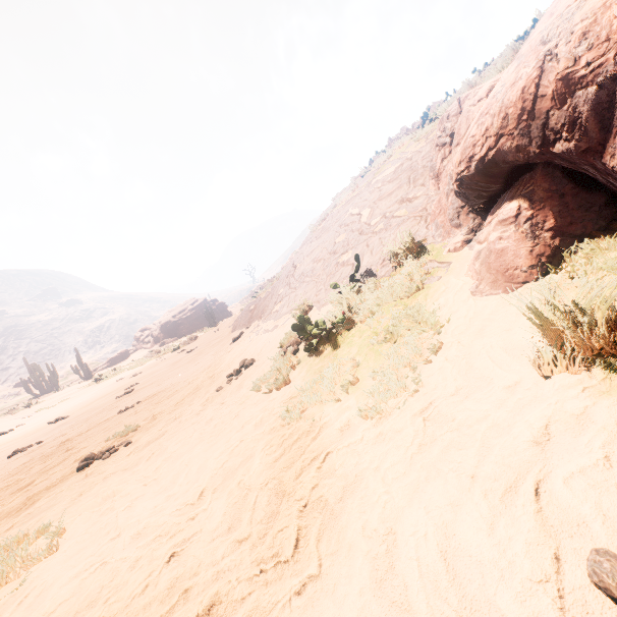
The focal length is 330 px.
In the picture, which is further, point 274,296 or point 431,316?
point 274,296

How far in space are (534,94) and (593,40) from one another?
40cm

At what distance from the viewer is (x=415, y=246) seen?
15.9ft

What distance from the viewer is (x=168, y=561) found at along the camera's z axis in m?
2.30

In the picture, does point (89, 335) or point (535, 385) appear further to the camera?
point (89, 335)

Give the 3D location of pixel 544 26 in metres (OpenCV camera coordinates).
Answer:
(1.88, -2.25, 2.52)

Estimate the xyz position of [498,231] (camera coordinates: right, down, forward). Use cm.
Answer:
(180, -73, 303)

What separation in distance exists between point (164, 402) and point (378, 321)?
600cm

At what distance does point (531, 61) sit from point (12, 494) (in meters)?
8.81

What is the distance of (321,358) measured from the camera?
4256 mm

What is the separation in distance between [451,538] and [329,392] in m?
1.90

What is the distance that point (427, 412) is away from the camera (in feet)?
7.45

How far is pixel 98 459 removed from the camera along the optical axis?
17.7 ft

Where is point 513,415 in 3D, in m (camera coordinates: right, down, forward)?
(1.17, 0.61, 1.83)

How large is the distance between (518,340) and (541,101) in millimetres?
1767

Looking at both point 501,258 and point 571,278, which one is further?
point 501,258

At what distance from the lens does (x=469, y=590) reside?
1.26 meters

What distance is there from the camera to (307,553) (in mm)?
1804

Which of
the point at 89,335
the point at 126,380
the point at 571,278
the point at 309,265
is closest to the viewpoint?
the point at 571,278

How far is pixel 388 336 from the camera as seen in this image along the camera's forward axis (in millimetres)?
3621

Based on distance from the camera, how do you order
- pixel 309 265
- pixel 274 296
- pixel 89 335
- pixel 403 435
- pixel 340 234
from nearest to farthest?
pixel 403 435
pixel 340 234
pixel 309 265
pixel 274 296
pixel 89 335

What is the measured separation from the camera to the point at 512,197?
304 cm

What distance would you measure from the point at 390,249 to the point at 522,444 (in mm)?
3720
